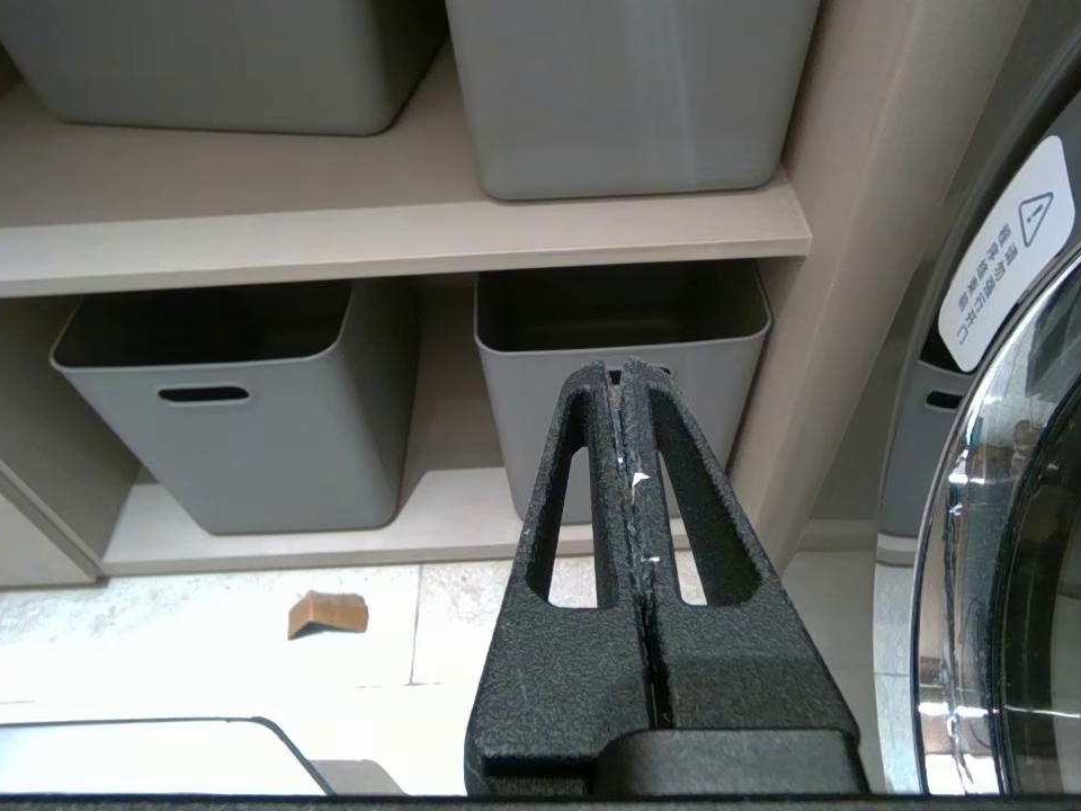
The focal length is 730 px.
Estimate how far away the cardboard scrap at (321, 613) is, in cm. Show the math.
Physical size ≈ 8.6 cm
Opposite edges: (289, 616), (367, 609)
Size in pixels = √((367 - 289)² + (616 - 609)²) = 78 px
Depth = focal length × physical size / size in pixels = 730 × 8.6 / 78 = 80.5 cm
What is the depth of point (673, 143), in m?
0.514
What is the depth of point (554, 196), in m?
0.551
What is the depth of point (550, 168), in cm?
53.1
